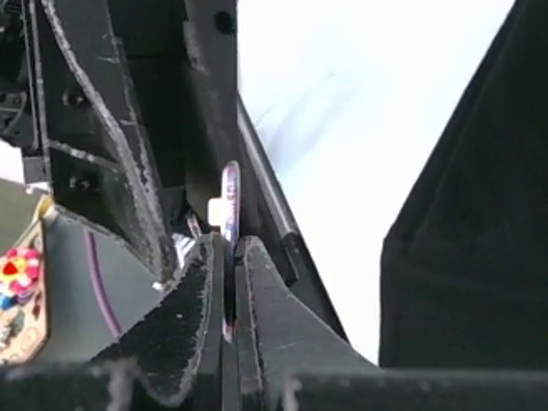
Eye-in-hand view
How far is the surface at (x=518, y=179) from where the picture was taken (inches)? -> around 15.3 in
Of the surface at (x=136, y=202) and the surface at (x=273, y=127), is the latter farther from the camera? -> yes
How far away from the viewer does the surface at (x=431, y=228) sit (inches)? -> around 16.6 in
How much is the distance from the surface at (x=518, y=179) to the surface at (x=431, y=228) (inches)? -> around 2.4 in
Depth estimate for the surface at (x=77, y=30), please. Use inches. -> around 7.6 in
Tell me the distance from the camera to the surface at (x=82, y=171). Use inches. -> around 8.8 in
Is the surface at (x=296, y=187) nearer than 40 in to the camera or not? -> yes
